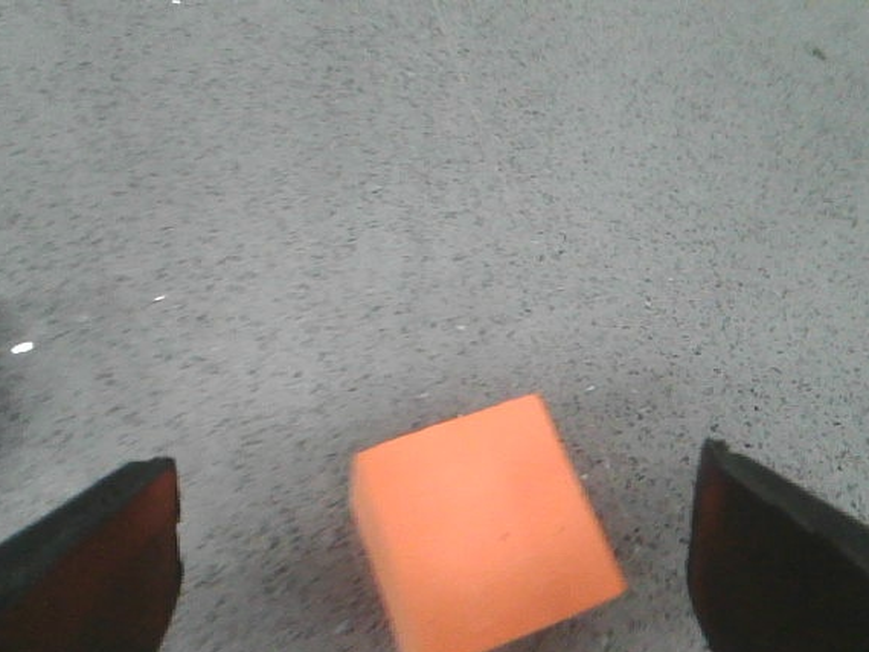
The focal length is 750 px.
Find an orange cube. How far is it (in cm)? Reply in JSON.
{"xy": [488, 549], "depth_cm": 20.6}
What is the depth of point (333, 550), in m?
0.264
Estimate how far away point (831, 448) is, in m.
0.309
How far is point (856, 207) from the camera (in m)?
0.374
